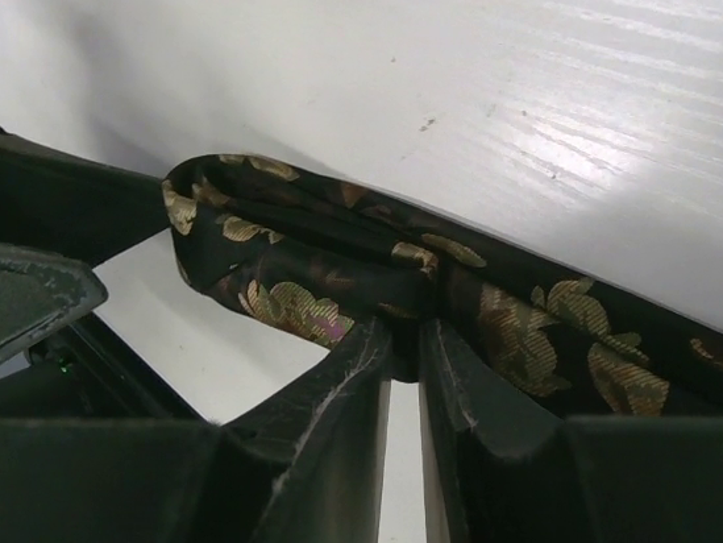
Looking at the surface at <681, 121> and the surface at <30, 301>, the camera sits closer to the surface at <681, 121>.
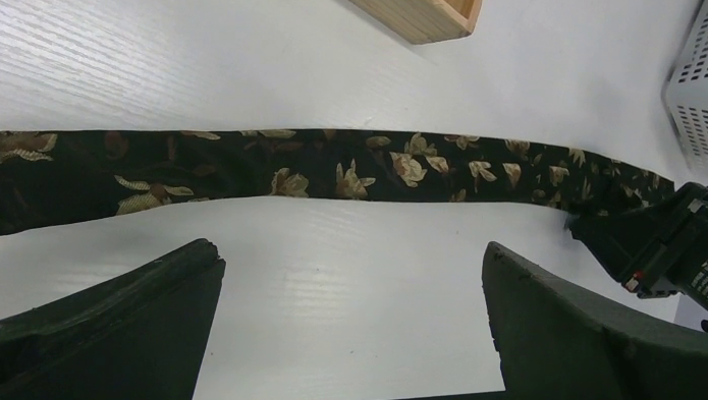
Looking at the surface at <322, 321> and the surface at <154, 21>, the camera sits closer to the surface at <154, 21>.
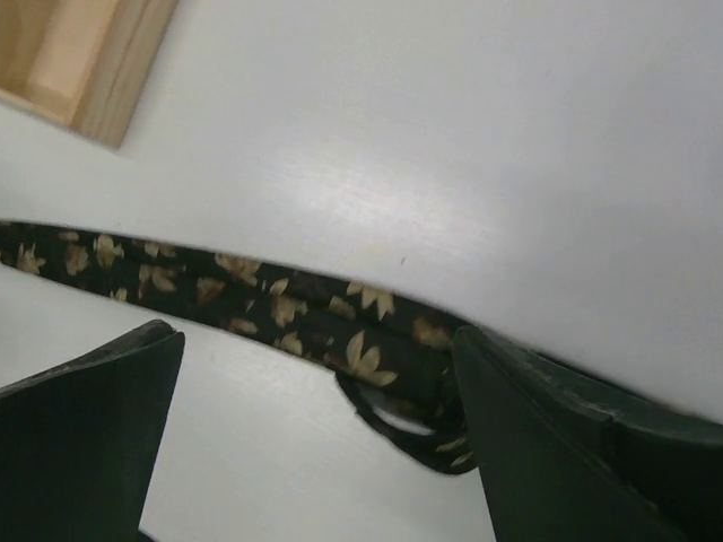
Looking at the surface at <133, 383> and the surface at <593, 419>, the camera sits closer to the surface at <593, 419>.
